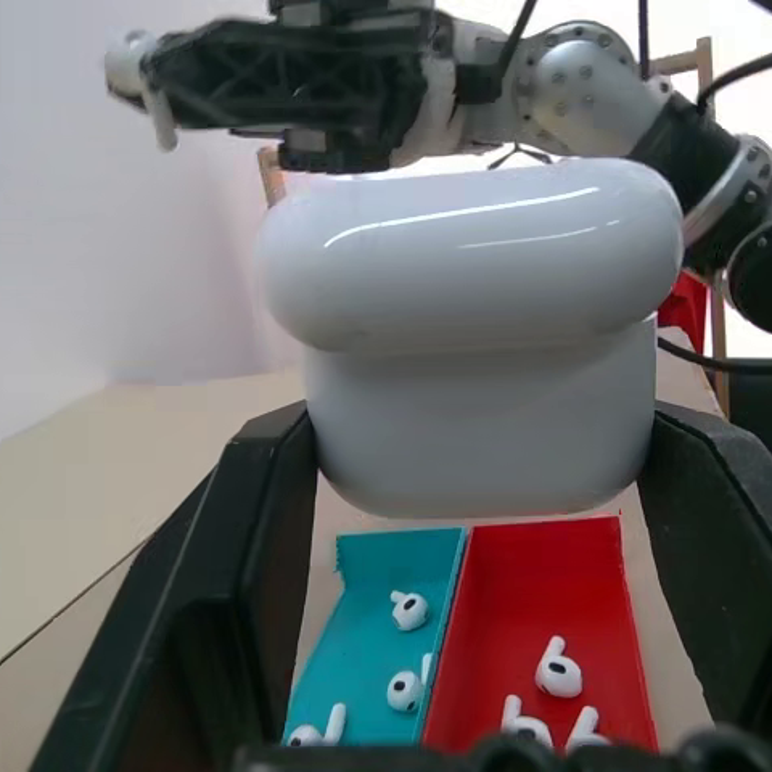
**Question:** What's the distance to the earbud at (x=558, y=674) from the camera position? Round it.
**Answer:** About 24cm.

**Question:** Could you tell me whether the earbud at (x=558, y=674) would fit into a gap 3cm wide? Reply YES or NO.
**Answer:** YES

